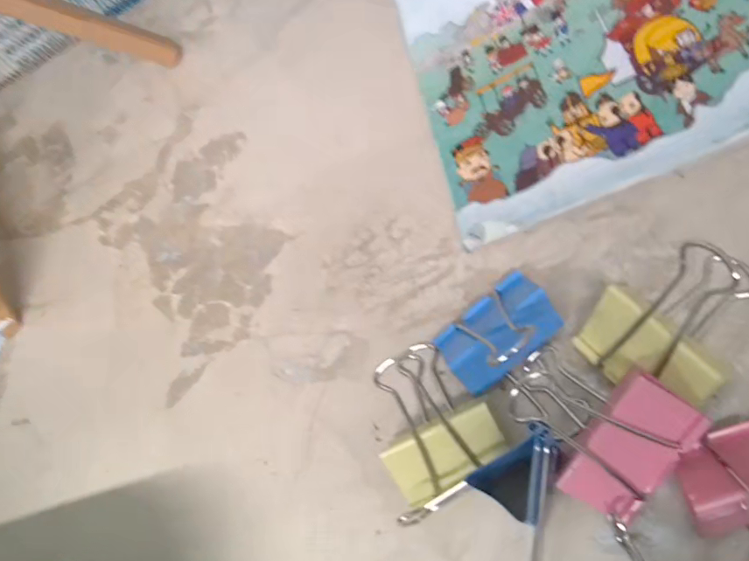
Left/right direction to push the blue binder clip at column 510, row 321 to the book: right.
Moving the blue binder clip at column 510, row 321 over to the yellow binder clip at column 626, row 339 requires a horizontal shift in the frame to the right.
The answer for where the book is vertically in the image relative to the yellow binder clip at column 626, row 339 is up.
In image terms, the vertical direction the blue binder clip at column 510, row 321 must move to reach the book is up.
